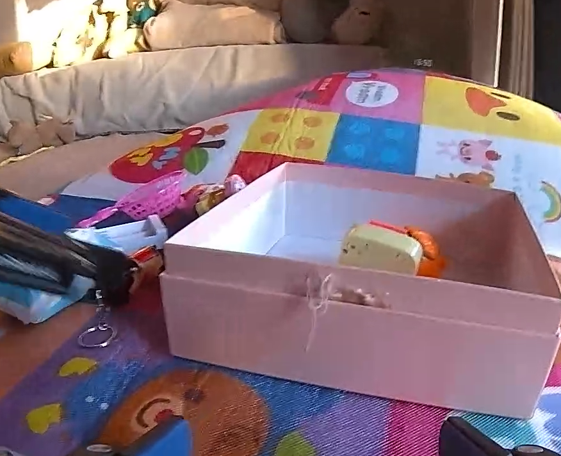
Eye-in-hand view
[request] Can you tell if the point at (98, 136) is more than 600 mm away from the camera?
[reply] Yes.
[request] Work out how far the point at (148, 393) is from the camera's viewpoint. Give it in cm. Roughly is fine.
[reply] Around 22 cm.
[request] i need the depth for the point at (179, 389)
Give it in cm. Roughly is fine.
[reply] Around 22 cm.
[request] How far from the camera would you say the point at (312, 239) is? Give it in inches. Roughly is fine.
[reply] Around 16 in.
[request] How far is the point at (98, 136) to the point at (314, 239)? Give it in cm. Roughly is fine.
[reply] Around 121 cm.
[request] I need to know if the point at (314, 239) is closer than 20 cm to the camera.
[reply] No.
